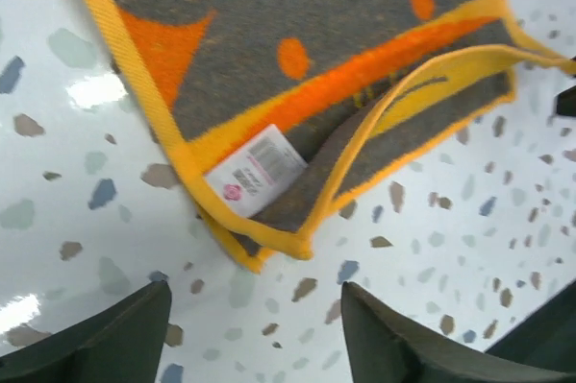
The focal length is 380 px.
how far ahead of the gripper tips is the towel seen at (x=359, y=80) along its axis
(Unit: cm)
Looks like 12.2 centimeters.
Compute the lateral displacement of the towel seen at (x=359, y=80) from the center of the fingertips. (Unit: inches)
2.2 inches right, more or less.
